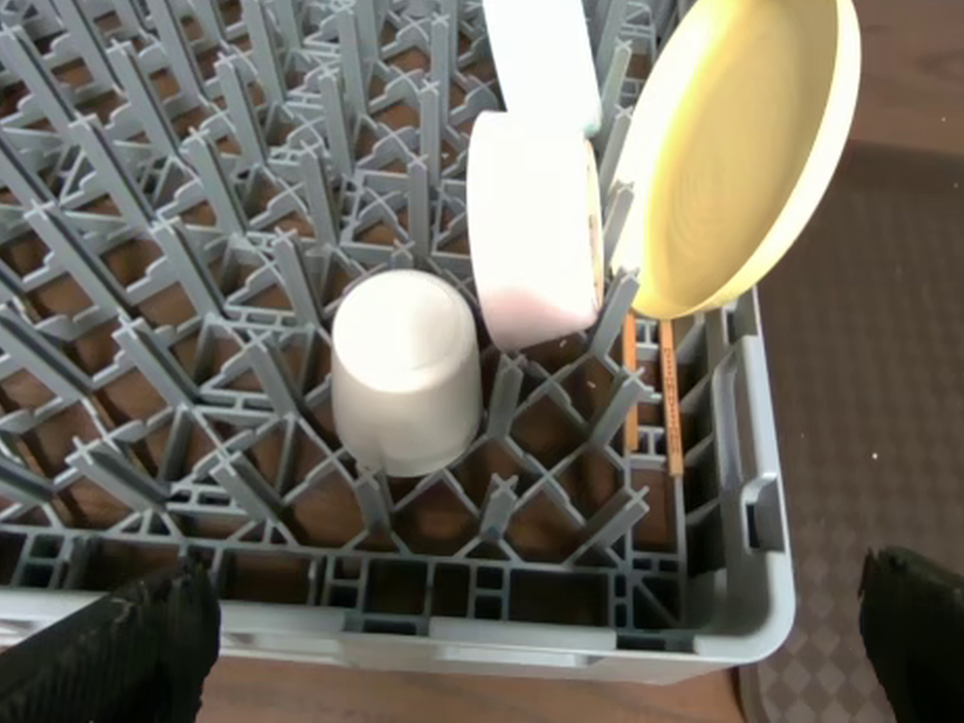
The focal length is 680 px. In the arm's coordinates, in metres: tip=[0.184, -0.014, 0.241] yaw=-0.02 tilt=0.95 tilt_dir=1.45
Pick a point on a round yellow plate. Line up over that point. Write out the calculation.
Round yellow plate: pixel (746, 105)
Spot straight below the gripper: (457, 658)
Error right in the picture ≈ 0.130 m
Error up in the picture ≈ 0.261 m
Picture right, in the arm's axes = (cos(yaw), sin(yaw)) = (cos(-0.02), sin(-0.02)) = (1.000, -0.020)
Picture up, in the arm's axes = (-sin(yaw), cos(yaw)) = (0.020, 1.000)
Move = error right × picture right + error up × picture up = 0.130 × (1.000, -0.020) + 0.261 × (0.020, 1.000) = (0.135, 0.258) m
New position = tip + move = (0.184, -0.014) + (0.135, 0.258) = (0.319, 0.244) m
Distance to move = √(0.135² + 0.258²) = 0.291 m
Lined up already (within 0.02 m)? 0.291 ≥ 0.02, so no
